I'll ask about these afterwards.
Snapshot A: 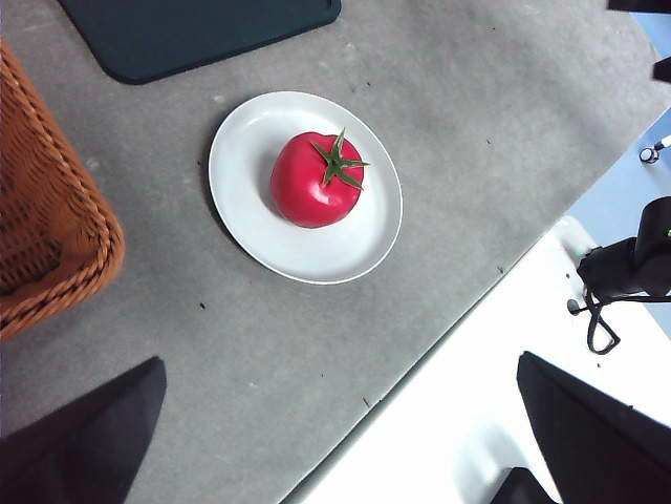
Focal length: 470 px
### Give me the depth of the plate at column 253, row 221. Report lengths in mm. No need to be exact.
411 mm.

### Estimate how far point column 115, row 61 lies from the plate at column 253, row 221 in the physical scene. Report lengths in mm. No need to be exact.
172 mm.

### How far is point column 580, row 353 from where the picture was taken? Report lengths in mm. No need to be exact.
535 mm.

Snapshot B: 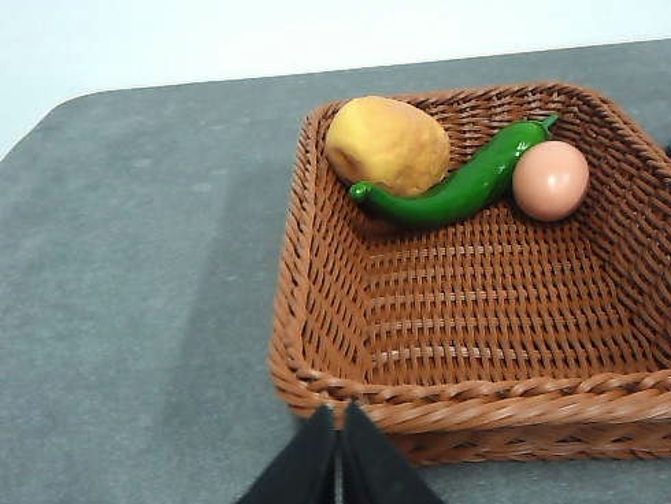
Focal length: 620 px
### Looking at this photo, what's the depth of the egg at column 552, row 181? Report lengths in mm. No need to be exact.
355 mm.

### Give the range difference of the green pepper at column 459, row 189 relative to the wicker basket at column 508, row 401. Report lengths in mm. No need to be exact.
178 mm.

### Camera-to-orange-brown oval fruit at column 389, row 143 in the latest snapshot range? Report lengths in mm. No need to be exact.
348 mm.

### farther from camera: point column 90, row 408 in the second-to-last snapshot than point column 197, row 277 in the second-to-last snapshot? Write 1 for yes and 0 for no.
0

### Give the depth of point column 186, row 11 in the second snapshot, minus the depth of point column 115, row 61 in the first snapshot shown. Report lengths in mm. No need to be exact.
268 mm.

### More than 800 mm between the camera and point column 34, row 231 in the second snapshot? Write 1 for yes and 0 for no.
0

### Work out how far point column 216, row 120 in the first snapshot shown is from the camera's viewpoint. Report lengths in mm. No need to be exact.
429 mm.

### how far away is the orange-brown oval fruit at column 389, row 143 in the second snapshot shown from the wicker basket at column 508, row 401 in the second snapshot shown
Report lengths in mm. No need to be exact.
190 mm.

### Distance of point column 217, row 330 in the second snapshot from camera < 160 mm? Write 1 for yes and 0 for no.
0

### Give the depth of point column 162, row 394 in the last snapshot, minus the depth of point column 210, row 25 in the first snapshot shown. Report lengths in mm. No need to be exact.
-151 mm.

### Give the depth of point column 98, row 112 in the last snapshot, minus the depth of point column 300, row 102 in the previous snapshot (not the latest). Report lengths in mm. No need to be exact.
203 mm.

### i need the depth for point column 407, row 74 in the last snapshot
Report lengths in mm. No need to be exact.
679 mm.

